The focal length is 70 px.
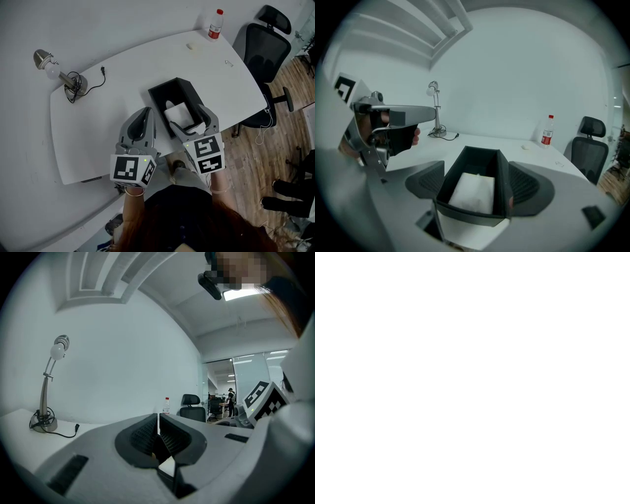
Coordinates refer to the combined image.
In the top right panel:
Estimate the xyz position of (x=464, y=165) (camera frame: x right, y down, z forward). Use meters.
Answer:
(-0.038, 0.159, 0.274)

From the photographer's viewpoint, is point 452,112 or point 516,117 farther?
point 452,112

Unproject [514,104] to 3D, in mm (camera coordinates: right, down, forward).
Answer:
(309, -159, 522)

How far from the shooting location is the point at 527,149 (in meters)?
0.404

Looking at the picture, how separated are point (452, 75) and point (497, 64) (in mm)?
423

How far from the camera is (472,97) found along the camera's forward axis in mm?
611

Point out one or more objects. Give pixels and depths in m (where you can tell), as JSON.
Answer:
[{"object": "container", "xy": [502, 169]}, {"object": "tissue", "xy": [472, 191], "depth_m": 0.137}]

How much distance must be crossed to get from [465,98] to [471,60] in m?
0.363

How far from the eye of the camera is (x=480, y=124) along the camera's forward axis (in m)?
0.633

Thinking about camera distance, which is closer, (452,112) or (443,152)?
(443,152)

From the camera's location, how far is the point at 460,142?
0.509m

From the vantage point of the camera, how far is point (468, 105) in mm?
635

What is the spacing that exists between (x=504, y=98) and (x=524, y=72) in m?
0.281

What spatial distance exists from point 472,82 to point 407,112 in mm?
617

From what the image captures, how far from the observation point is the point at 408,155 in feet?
1.018

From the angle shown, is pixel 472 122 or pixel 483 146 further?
pixel 472 122

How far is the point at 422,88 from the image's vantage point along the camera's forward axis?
27.45 inches

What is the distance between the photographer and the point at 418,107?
94 mm
